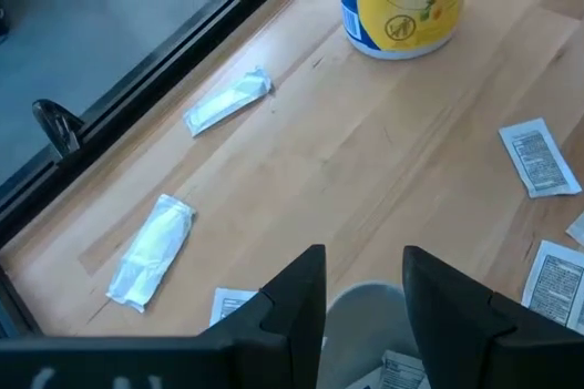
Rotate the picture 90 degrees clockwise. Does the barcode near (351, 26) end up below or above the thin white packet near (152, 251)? below
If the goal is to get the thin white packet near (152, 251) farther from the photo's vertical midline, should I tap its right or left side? right
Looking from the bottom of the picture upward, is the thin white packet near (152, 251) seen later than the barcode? no
